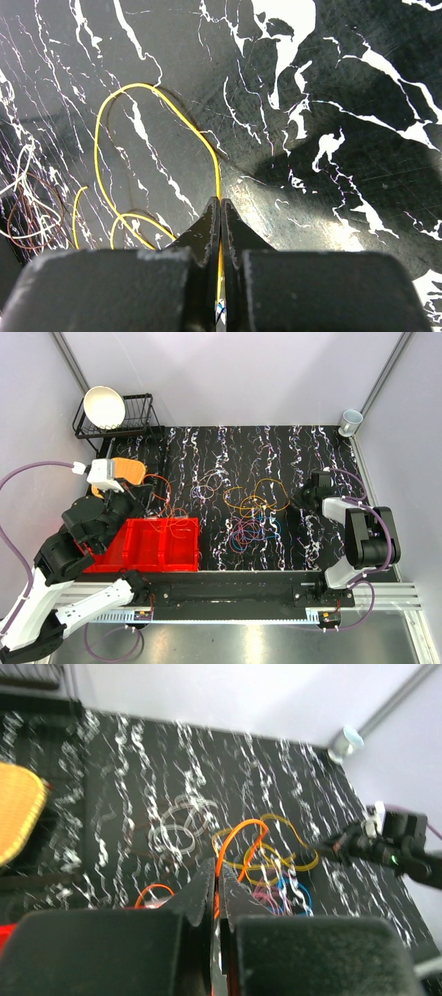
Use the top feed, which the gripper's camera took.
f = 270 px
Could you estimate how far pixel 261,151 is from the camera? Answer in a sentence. Pixel 261,151 lies at roughly 14.8 centimeters from the camera.
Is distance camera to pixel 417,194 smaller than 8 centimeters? no
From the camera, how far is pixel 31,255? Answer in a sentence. Measured from the camera, pixel 31,255 is 49.5 centimeters away.
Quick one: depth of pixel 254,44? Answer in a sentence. Pixel 254,44 appears at a camera distance of 13.2 centimeters.
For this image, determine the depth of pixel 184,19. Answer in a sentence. From the viewpoint of this photo, pixel 184,19 is 15.0 centimeters away.
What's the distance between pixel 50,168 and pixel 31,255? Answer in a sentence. Measured point to point, pixel 50,168 and pixel 31,255 are 27.6 centimeters apart.
